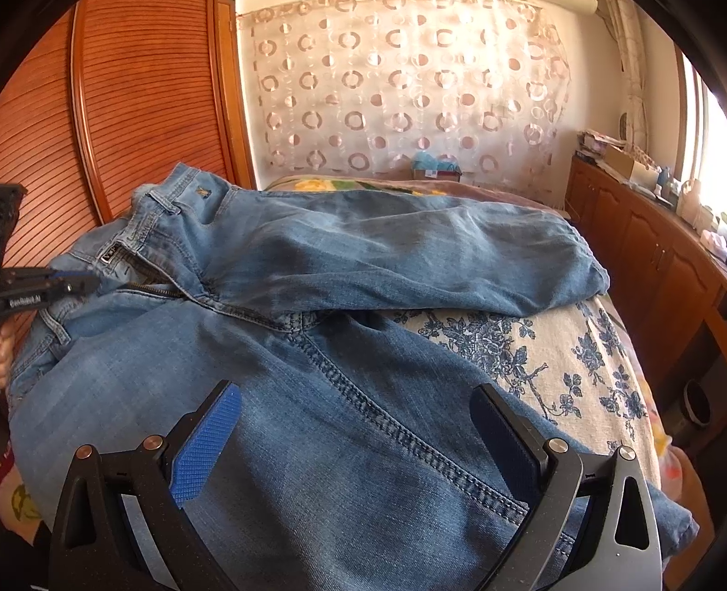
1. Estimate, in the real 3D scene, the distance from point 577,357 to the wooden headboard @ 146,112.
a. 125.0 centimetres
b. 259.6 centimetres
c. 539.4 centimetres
a
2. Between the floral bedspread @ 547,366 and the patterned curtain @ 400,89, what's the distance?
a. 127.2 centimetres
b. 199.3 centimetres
b
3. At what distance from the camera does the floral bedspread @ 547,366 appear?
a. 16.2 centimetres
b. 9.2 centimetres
a
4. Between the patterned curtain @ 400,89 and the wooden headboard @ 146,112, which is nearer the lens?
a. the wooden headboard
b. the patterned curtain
a
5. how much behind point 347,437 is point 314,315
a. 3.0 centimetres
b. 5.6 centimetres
b
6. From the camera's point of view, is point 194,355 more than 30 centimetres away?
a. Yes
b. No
b
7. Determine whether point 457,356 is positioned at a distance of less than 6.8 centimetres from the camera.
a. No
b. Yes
a
